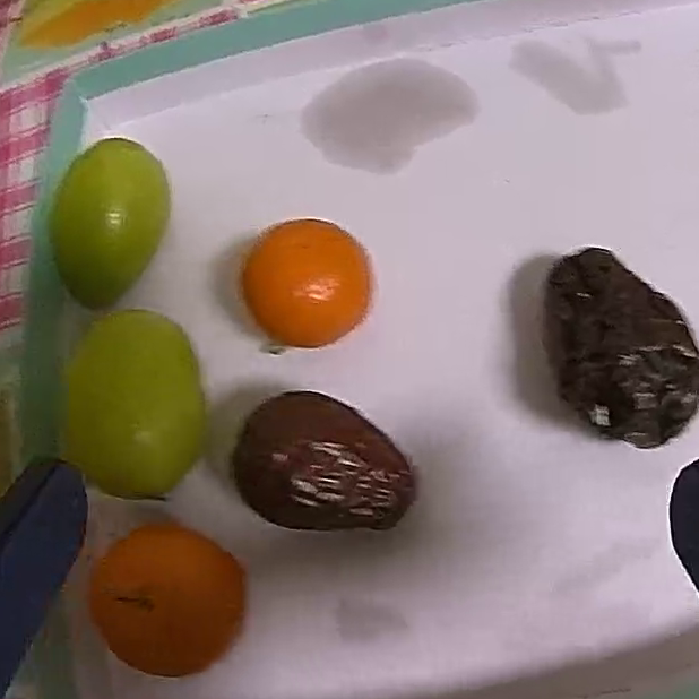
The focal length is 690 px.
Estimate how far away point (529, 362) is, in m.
0.185
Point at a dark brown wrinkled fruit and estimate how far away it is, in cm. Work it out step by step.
Pixel: (310, 465)
Endpoints: (232, 460), (406, 460)
Apparent size = 406 − 232 = 174 px
True size ≈ 4.1 cm
Distance from the camera = focal length × true size / apparent size = 690 × 4.1 / 174 = 16.3 cm
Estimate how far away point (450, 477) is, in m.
0.173
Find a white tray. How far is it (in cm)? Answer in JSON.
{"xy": [531, 607], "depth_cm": 15.4}
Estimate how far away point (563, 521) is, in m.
0.163
